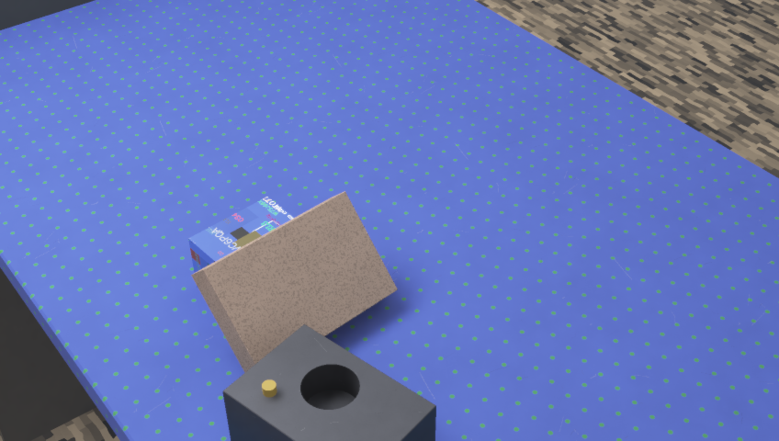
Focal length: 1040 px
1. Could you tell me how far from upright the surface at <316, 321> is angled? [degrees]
44°
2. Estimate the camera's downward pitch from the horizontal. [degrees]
40°
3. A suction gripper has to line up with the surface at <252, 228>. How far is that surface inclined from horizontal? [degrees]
0°
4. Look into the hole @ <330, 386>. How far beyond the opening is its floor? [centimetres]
2.6 cm
